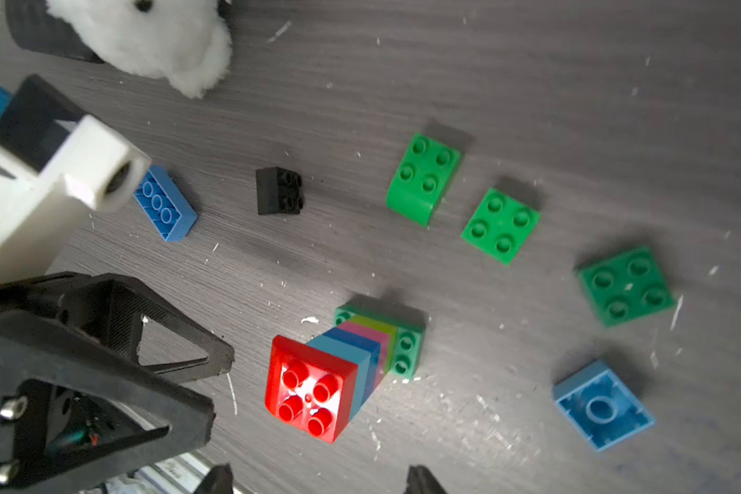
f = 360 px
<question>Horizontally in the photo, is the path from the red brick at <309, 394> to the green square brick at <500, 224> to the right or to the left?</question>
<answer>right</answer>
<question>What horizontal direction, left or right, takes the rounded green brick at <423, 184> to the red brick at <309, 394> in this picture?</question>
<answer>left</answer>
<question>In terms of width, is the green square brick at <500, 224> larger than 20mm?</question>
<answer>yep</answer>
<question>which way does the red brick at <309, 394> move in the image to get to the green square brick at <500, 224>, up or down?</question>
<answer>up</answer>
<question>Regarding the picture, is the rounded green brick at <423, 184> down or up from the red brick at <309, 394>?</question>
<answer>up</answer>
